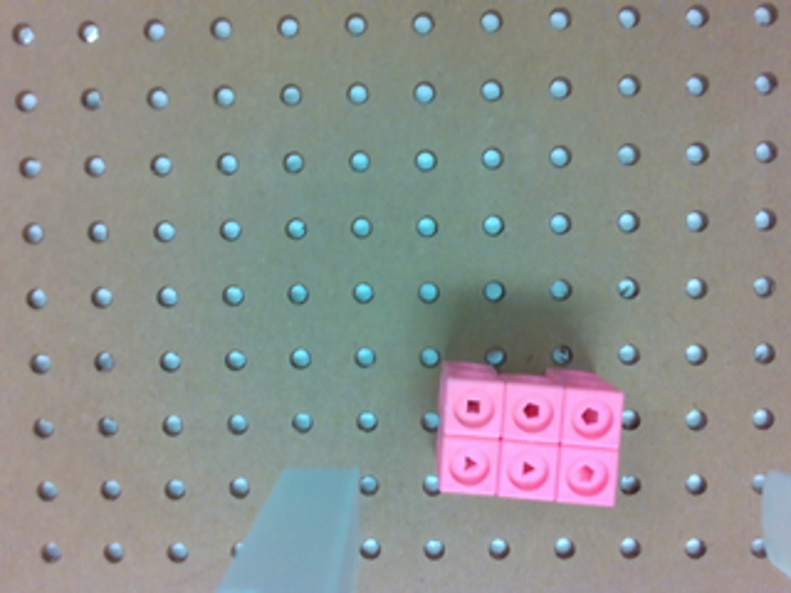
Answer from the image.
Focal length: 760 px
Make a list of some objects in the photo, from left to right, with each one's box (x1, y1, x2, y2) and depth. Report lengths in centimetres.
1. pink plastic block: [438, 435, 499, 497], 25.8 cm
2. pink plastic block: [438, 361, 497, 413], 27.3 cm
3. pink plastic block: [440, 368, 504, 437], 26.1 cm
4. pink plastic block: [497, 440, 559, 502], 25.7 cm
5. pink plastic block: [502, 376, 564, 445], 25.9 cm
6. pink plastic block: [556, 445, 618, 507], 25.8 cm
7. pink plastic block: [561, 385, 623, 450], 25.9 cm

